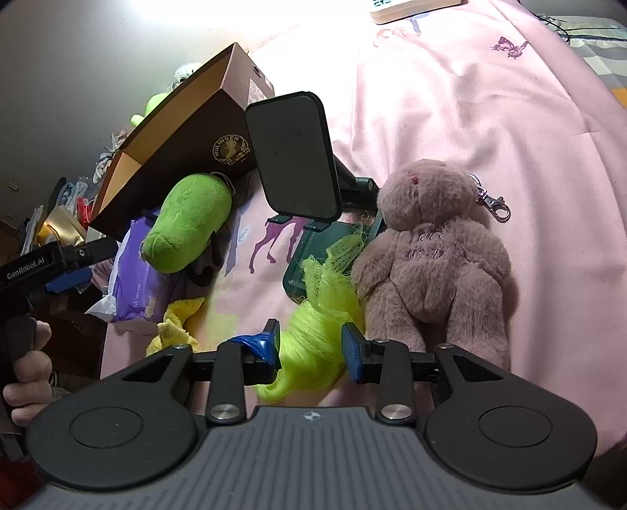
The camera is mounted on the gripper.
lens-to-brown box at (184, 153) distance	29.9 centimetres.
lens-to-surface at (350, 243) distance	19.5 centimetres.
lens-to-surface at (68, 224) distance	73.2 centimetres.
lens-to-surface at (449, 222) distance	15.7 centimetres.
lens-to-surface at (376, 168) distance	24.6 centimetres.
